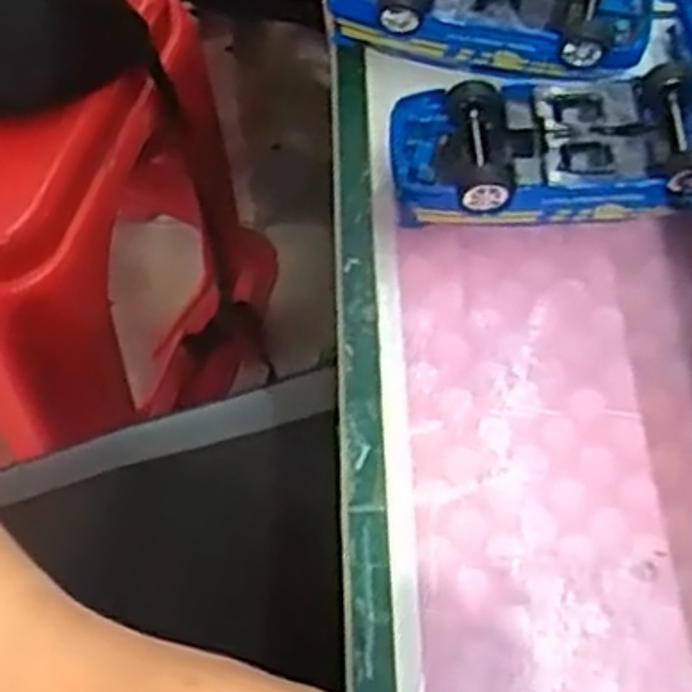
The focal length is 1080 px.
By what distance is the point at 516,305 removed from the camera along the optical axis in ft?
1.401

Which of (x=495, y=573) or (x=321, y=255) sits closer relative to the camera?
(x=495, y=573)

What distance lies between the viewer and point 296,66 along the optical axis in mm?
1291

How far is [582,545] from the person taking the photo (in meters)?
0.379

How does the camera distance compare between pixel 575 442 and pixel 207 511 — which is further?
pixel 207 511

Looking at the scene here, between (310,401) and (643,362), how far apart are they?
0.585 feet

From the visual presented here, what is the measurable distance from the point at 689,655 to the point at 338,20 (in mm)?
279

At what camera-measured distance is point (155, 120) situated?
0.810 m

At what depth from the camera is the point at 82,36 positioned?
70.0 cm

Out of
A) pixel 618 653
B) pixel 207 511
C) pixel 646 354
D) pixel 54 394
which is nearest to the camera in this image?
pixel 618 653

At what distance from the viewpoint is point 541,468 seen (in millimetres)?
393

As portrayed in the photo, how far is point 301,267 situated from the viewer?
1350mm

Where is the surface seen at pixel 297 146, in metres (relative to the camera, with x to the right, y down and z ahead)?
(-0.058, -0.241, 1.291)

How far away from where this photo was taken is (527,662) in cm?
36.1

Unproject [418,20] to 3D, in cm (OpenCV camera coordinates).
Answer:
(3.1, -13.6, 44.4)

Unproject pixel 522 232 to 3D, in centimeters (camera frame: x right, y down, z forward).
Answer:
(7.1, -4.6, 44.0)

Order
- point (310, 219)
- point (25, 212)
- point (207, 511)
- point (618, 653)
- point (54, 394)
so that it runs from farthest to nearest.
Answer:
point (310, 219), point (54, 394), point (25, 212), point (207, 511), point (618, 653)

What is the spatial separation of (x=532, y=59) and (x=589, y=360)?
13.1cm

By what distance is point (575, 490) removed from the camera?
1.276 feet

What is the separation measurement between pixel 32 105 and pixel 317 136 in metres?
0.595

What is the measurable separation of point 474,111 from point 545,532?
0.162 meters

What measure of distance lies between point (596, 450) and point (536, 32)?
17.1 centimetres

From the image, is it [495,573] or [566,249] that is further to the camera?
[566,249]
